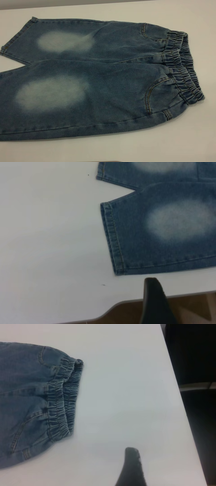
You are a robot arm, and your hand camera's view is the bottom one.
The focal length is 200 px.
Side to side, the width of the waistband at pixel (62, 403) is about 6.6 cm.
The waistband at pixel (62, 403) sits 46.4 cm from the camera.
